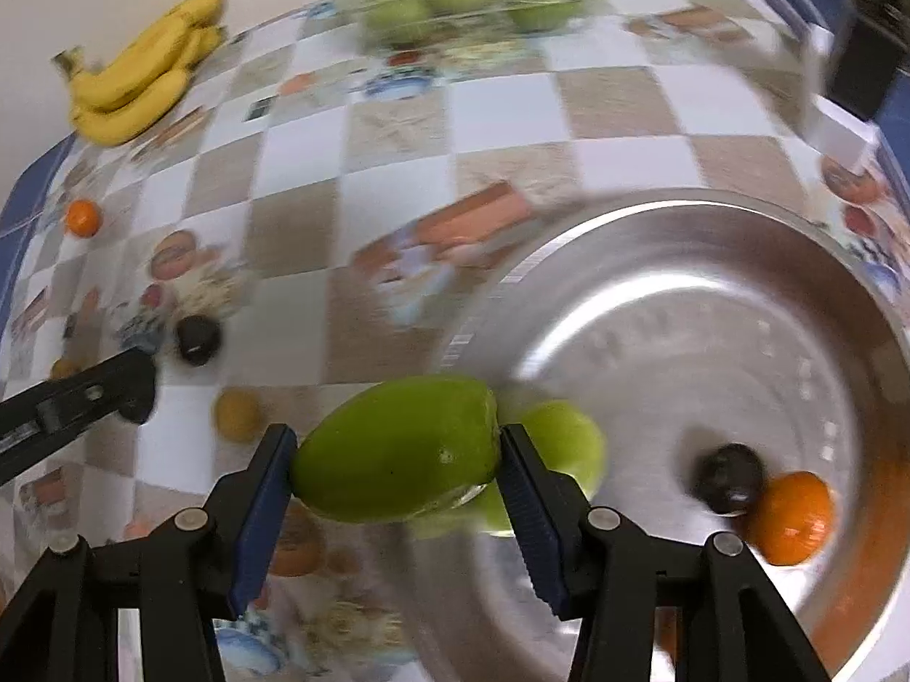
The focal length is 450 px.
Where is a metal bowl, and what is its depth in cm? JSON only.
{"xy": [698, 320], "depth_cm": 15.6}
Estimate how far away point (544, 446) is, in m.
0.14
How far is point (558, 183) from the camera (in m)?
0.20
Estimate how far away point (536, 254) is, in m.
0.16
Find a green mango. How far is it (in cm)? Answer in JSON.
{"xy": [408, 448], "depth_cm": 9.7}
